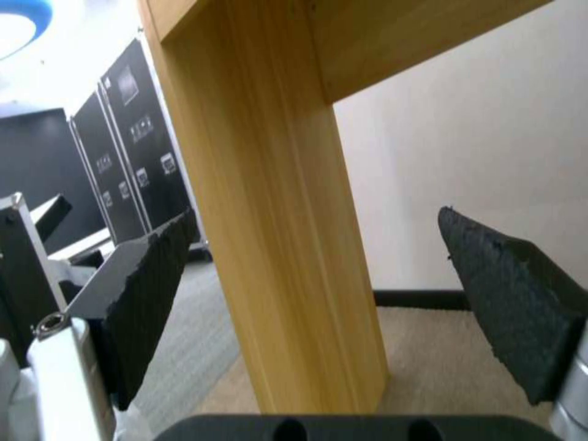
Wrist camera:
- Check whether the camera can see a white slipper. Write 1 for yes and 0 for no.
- 0
- Locate a desk leg with one point.
- (x=275, y=233)
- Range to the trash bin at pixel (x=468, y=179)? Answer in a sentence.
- This photo doesn't show any trash bin.
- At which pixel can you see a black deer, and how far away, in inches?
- This photo doesn't show any black deer.
